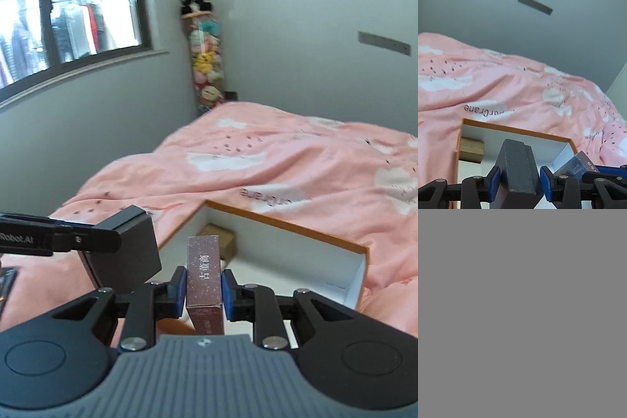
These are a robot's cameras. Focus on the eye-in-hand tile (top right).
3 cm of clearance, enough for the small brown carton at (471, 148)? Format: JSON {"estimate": false}
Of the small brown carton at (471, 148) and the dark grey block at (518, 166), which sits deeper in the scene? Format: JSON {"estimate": "small brown carton"}
